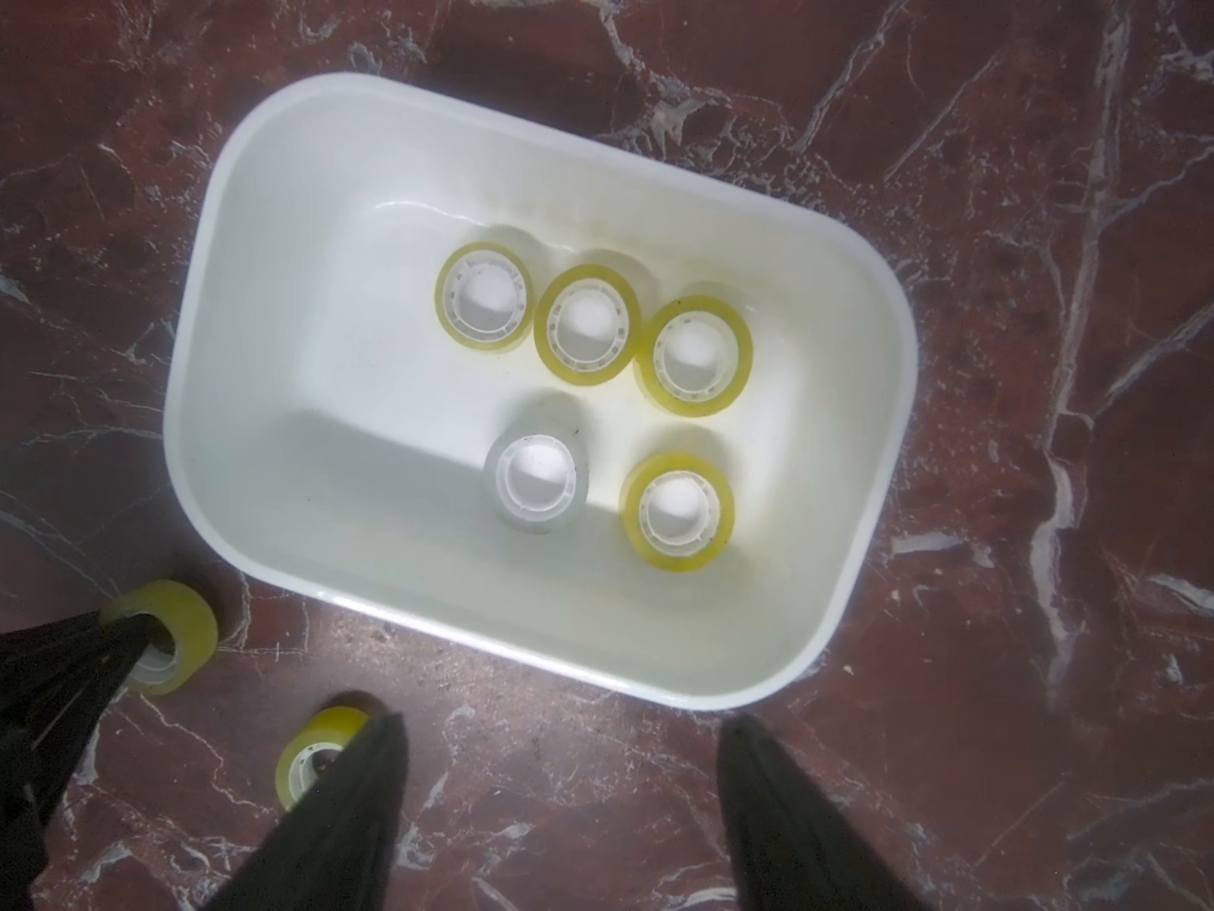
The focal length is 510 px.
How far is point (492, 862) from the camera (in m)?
0.260
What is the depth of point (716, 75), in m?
0.226
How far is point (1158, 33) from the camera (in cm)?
22.0
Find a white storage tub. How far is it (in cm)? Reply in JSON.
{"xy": [336, 419], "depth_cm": 23.9}
